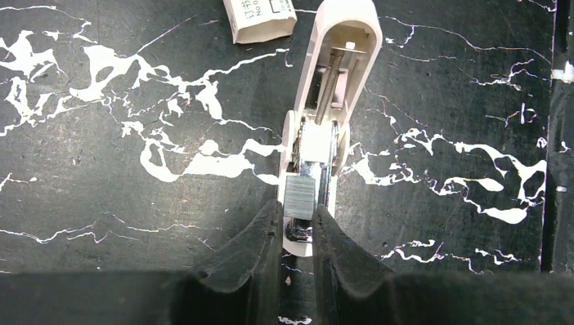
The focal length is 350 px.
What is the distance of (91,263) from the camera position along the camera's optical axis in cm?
15.8

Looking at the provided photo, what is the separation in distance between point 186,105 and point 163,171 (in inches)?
1.31

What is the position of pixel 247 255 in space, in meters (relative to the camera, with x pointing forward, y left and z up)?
(0.089, 0.010, -0.023)

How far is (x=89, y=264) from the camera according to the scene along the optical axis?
15.8 centimetres

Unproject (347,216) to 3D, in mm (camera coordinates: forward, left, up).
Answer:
(175, -30, -27)

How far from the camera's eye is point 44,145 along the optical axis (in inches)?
6.36

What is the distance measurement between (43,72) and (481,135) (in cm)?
22.2

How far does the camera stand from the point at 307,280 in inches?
6.66

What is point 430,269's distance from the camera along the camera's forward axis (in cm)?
17.8

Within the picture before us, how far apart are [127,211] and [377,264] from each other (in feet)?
0.403

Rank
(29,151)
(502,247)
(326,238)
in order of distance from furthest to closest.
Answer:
(502,247) > (29,151) > (326,238)

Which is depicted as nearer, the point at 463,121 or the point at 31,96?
the point at 31,96

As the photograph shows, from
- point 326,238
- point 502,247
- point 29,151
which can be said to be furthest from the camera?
point 502,247

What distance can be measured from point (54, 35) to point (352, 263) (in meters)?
0.171

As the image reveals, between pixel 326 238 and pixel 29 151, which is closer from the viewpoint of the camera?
pixel 326 238

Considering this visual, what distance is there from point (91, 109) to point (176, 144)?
4.1cm

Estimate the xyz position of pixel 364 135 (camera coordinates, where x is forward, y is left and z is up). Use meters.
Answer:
(0.182, -0.040, 0.014)

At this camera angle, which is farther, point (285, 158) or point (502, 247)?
point (502, 247)

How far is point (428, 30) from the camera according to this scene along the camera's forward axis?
195 millimetres

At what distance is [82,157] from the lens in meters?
0.163

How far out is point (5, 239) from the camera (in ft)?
0.507

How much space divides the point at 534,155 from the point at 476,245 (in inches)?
2.52

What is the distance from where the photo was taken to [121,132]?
167 millimetres
